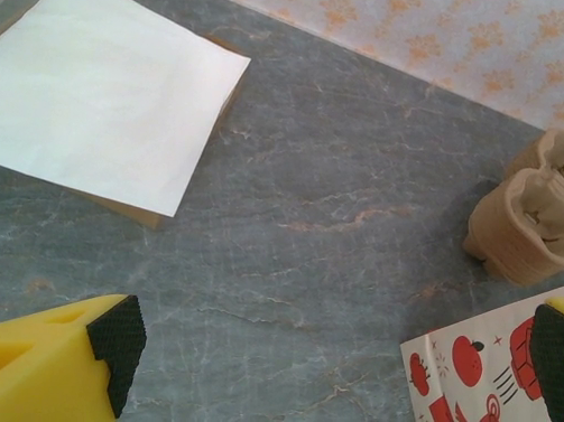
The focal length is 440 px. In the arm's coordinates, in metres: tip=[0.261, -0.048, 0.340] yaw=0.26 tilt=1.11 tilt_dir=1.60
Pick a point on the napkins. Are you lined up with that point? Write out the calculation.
Napkins: pixel (103, 91)
Where the gripper would land if lowered vertically: (164, 419)
Offset right in the picture ≈ -0.114 m
Offset up in the picture ≈ 0.256 m
Picture right, in the arm's axes = (cos(yaw), sin(yaw)) = (cos(0.26), sin(0.26)) = (0.966, 0.257)
Picture up, in the arm's axes = (-sin(yaw), cos(yaw)) = (-0.257, 0.966)
Move = offset right · picture right + offset up · picture up = -0.114 · (0.966, 0.257) + 0.256 · (-0.257, 0.966) = (-0.176, 0.218) m
New position = tip + move = (0.261, -0.048) + (-0.176, 0.218) = (0.085, 0.170) m
Length of the move = √((-0.176)² + 0.218²) = 0.280 m
Lined up (within 0.02 m)? 0.280 ≥ 0.02, so no
